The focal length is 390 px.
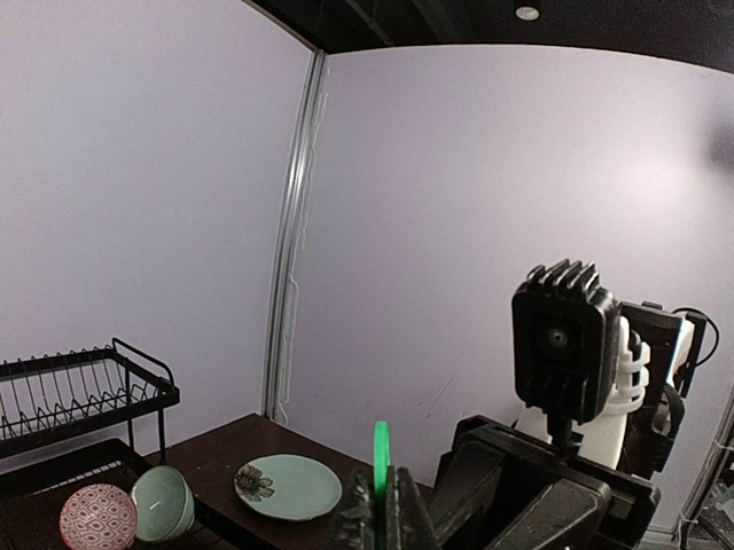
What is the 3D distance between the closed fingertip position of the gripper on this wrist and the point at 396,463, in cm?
80.3

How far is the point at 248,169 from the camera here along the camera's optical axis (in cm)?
77.5

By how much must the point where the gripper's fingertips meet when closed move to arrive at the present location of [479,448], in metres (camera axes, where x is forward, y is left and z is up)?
(0.050, -0.040, -0.013)

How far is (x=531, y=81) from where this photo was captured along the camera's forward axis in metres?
0.650

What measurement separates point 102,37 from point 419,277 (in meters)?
0.735

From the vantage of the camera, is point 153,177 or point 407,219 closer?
point 153,177

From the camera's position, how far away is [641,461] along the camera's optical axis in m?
0.196

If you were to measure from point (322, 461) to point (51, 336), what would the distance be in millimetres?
580

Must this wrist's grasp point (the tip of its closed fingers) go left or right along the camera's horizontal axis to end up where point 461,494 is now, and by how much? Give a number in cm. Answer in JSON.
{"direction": "right", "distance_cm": 2.9}

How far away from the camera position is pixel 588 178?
0.617 m

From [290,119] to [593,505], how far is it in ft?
3.065

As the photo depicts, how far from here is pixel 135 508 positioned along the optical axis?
14.89 inches

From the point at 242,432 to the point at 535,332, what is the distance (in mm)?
837

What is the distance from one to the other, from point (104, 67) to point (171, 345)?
0.518m

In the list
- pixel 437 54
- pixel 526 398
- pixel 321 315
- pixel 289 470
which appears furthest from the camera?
pixel 321 315

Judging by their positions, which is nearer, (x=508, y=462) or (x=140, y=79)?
(x=508, y=462)

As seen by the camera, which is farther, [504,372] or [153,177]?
[504,372]

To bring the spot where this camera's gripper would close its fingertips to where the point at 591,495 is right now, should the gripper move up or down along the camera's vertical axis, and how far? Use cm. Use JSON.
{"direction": "down", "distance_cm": 2.2}

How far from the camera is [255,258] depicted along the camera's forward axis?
0.849 metres

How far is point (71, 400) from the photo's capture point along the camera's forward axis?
457 millimetres

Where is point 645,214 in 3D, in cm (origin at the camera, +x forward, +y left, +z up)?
(57.2, -47.9, 12.9)

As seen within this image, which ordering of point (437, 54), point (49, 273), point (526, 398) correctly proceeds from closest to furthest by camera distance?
point (526, 398) → point (49, 273) → point (437, 54)

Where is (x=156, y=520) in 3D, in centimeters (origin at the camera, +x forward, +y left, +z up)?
(41.2, 31.1, -32.9)

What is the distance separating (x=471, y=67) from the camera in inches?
27.64

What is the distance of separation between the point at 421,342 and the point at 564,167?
17.53 inches

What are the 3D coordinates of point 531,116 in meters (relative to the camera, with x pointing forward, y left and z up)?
(0.657, -0.296, 0.330)

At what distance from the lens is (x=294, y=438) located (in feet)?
2.741
